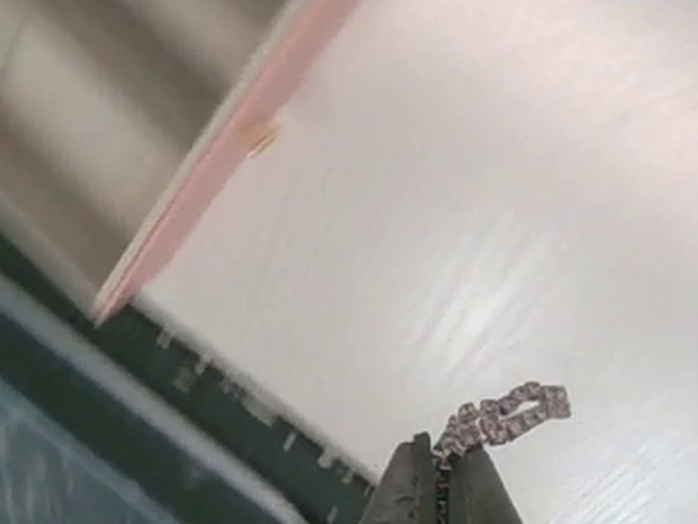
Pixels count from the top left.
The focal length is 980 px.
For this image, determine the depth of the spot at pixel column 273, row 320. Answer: 0.360 m or so.
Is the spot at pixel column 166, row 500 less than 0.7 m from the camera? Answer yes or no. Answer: Yes
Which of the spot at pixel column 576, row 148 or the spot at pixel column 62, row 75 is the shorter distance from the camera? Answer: Going with the spot at pixel column 576, row 148.
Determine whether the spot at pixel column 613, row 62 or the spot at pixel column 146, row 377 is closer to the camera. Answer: The spot at pixel column 613, row 62.
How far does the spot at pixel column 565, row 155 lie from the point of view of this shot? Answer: Maybe 0.258 m.
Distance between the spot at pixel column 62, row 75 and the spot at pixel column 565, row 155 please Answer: Estimated: 0.179 m.
